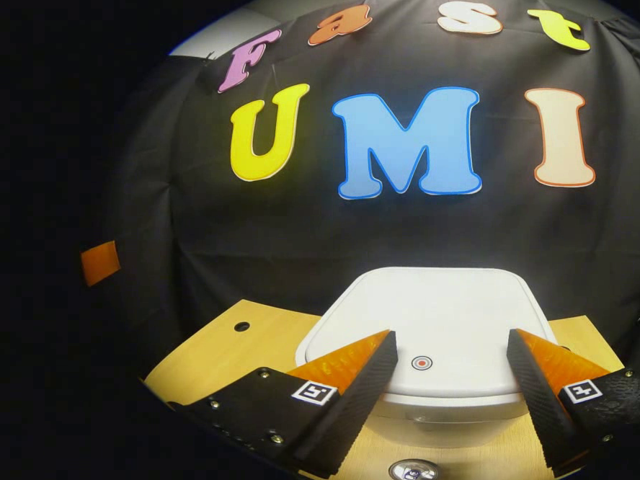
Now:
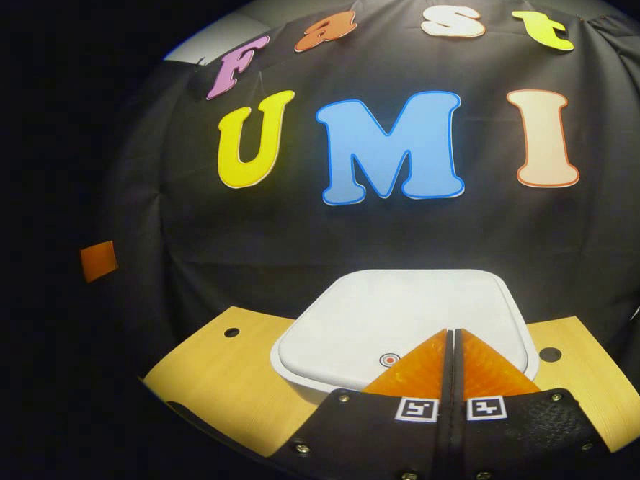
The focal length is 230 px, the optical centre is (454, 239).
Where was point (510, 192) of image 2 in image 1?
[527, 191]
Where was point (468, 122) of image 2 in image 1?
[486, 119]
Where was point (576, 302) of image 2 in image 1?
[586, 302]
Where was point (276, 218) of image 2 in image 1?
[290, 211]
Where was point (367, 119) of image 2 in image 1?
[385, 113]
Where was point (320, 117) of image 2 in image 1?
[336, 110]
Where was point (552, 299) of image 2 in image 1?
[563, 298]
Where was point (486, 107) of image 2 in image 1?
[504, 104]
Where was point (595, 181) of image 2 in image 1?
[611, 182]
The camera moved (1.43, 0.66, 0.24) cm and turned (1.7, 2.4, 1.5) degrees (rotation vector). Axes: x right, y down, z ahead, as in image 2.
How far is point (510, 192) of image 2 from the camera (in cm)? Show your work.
In image 1: (527, 191)
Lens distortion: too large to triangulate
Depth ≈ 51.2 cm
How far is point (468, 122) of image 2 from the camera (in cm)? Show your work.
In image 1: (486, 119)
Lens distortion: too large to triangulate
Depth ≈ 45.9 cm
